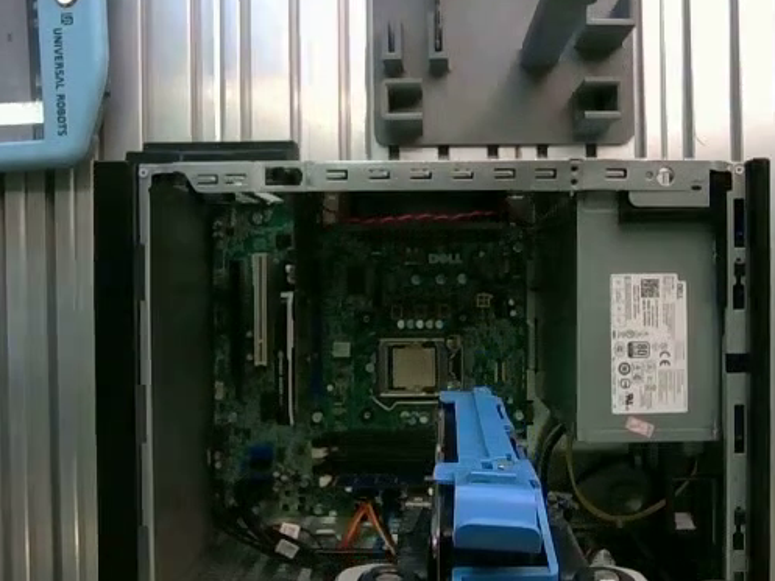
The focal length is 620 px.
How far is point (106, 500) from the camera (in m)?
0.321
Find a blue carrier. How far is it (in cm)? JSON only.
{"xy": [487, 510], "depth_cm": 13.0}
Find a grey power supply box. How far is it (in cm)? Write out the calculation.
Location: (651, 341)
Opposite edges: (641, 195), (646, 439)
Apparent size = sqrt((646 - 641)^2 + (439 - 195)^2) = 244 px
Physical size: about 13.5 cm
Depth = focal length * physical size / apparent size = 620 * 13.5 / 244 = 34.3 cm
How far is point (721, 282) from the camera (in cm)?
33.6
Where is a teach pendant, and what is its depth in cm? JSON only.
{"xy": [11, 36], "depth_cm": 45.6}
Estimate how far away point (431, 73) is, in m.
0.487
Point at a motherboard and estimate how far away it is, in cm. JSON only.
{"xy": [401, 332], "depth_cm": 47.7}
